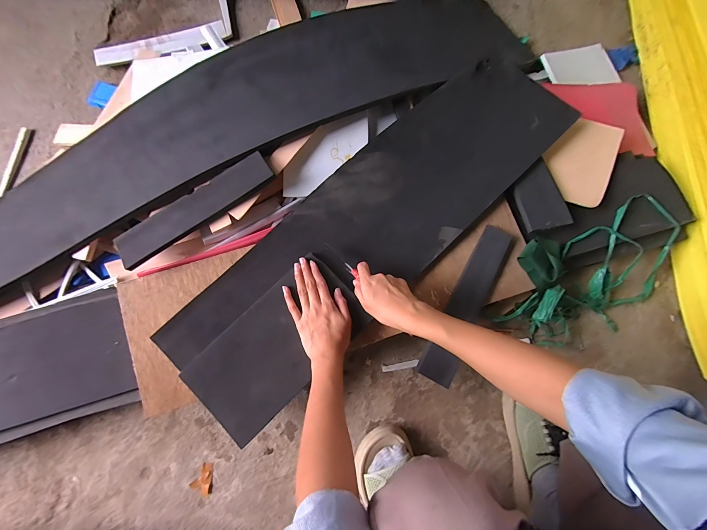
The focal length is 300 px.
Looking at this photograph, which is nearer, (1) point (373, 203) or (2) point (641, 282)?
(1) point (373, 203)

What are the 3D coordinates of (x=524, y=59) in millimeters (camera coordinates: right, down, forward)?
(376, -454, 665)

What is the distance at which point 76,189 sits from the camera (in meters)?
0.54

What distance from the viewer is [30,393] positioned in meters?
0.48

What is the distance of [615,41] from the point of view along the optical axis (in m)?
0.72

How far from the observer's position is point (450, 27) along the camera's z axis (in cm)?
66.7

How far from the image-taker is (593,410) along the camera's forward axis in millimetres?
265

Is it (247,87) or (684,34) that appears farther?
(684,34)

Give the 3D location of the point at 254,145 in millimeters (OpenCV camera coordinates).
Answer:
(-166, -200, 507)

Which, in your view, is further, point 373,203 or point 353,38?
point 353,38

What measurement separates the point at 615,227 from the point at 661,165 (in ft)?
0.68

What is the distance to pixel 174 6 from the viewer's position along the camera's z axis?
2.352ft

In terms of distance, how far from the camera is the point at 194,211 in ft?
1.63

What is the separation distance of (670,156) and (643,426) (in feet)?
2.20

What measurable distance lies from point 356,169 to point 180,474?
0.61 metres

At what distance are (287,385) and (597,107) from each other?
83.6 centimetres

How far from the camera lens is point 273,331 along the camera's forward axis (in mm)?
478

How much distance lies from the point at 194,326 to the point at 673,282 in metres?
0.92

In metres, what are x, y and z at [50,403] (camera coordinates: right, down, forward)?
(-0.494, 0.227, 0.491)

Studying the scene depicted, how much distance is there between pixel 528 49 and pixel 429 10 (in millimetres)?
243

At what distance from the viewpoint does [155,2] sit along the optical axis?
2.343ft
